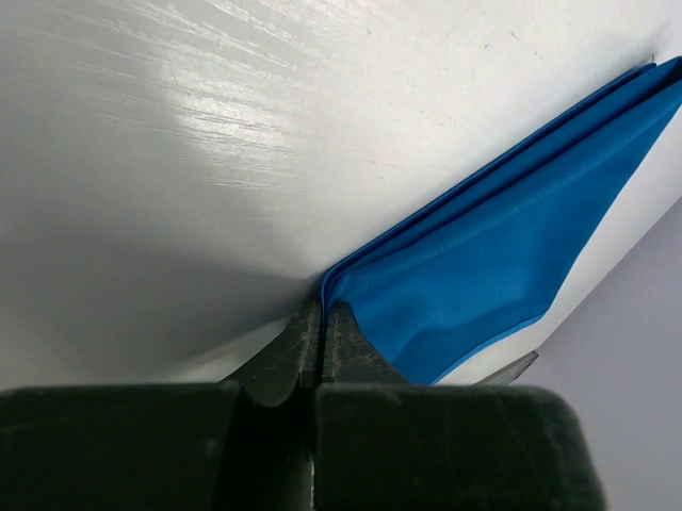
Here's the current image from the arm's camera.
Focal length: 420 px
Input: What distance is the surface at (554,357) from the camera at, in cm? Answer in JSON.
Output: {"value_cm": 76.1}
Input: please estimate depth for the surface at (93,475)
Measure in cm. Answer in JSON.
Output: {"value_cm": 2.9}
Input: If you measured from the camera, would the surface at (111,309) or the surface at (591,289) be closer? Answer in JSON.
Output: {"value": "surface at (111,309)"}
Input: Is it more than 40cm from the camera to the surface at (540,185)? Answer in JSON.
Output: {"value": false}
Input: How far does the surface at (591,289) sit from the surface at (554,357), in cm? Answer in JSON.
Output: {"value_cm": 17.0}
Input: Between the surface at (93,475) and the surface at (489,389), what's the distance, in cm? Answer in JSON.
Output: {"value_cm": 3.0}
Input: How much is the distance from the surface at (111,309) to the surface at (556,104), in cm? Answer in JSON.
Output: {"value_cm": 17.4}
